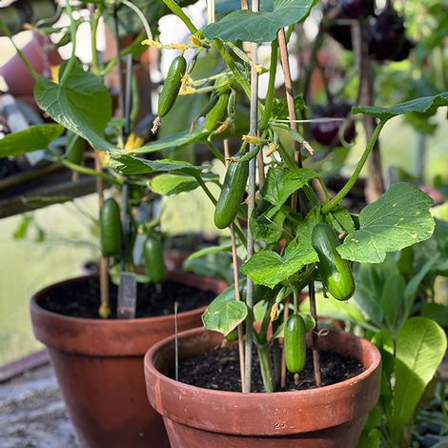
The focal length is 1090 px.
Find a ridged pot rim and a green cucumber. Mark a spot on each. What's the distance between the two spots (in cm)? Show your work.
Ridged pot rim: at (262, 402), depth ≈ 121.9 cm
Green cucumber: at (332, 263), depth ≈ 118.1 cm
Offset in the image plane ≈ 17.3 cm
Depth offset = 121.9 − 118.1 = 3.8 cm
Straight-line distance = √(offset in the image plane² + depth offset²) = √(17.3² + 3.8²) = 17.7 cm
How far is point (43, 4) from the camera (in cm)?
175.8
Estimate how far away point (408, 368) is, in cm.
151.4
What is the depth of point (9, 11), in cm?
173.4
